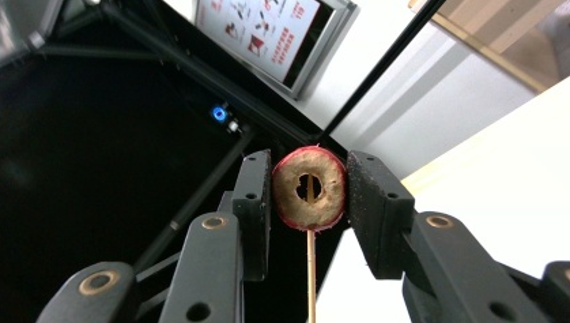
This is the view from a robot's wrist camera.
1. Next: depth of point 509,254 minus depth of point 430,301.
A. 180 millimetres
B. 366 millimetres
A. 180 millimetres
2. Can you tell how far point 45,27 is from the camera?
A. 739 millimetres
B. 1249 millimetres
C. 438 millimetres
B. 1249 millimetres
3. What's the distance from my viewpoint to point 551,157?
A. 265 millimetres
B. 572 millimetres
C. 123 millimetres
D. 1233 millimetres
A. 265 millimetres
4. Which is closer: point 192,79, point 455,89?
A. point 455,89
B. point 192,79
A. point 455,89
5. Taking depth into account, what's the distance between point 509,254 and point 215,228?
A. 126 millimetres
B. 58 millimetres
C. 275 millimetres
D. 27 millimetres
C. 275 millimetres
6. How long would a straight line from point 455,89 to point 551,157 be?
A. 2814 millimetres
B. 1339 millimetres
B. 1339 millimetres
